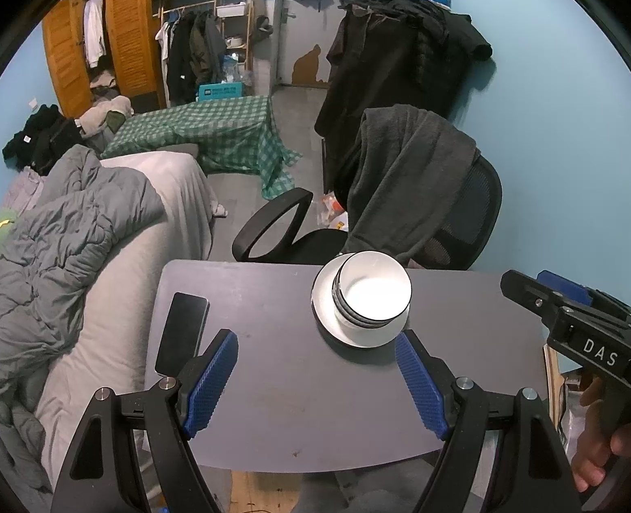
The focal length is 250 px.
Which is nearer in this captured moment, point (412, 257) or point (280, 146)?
point (412, 257)

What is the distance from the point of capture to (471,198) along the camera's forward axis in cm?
49.8

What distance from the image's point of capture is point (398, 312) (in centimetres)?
31.3

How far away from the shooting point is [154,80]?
1229mm

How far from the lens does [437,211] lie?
554 mm

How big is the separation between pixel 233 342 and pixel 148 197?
849mm

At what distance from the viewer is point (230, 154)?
1.331 m

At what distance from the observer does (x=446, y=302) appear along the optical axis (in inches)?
18.22

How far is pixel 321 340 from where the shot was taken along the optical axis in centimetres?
39.6

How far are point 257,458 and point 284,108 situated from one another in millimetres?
2371

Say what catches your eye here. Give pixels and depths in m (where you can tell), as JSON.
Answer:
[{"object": "grey duvet", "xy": [69, 252]}, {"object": "office chair", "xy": [474, 212], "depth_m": 0.502}, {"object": "black phone", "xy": [181, 331], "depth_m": 0.361}, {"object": "white plate", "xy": [323, 313], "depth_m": 0.367}, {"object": "grey table", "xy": [301, 398], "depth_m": 0.342}]

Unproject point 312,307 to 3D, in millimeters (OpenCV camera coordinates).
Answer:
(-6, 88, 423)

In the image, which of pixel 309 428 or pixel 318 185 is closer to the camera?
pixel 309 428

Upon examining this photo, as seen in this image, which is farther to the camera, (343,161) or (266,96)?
(266,96)

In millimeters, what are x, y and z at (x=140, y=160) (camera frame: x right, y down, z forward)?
(-794, -448, 870)

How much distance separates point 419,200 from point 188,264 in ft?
1.751

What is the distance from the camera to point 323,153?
1.667 metres

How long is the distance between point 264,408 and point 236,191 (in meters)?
1.284
